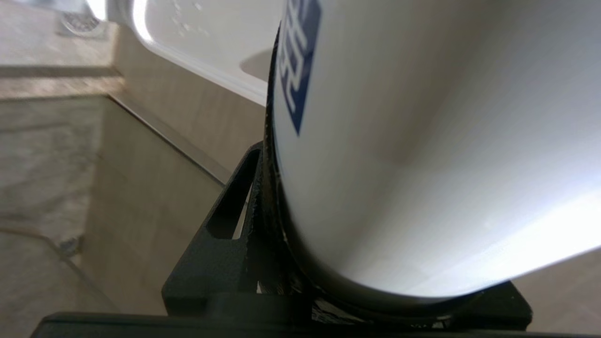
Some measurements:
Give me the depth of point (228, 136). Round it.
27 inches
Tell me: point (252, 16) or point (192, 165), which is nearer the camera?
point (252, 16)
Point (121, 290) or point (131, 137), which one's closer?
point (131, 137)
